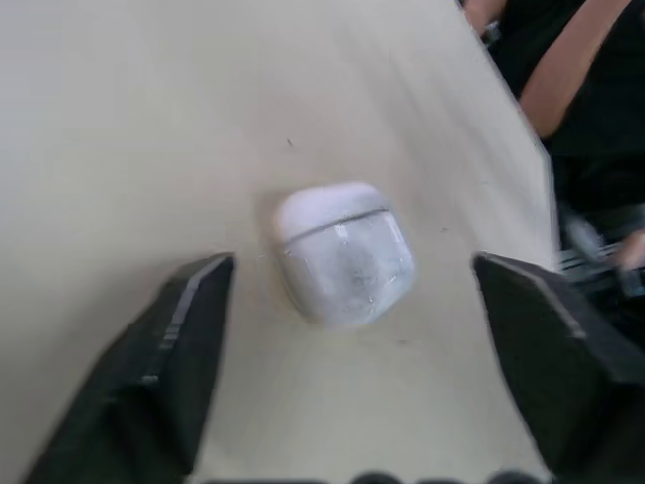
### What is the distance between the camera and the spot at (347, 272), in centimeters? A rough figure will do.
About 12 cm from the camera.

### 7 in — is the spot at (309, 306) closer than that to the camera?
yes

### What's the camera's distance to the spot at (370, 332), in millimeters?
About 130 mm from the camera.

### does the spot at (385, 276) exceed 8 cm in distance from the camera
yes

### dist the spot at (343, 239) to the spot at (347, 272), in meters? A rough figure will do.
They're about 0.01 m apart.

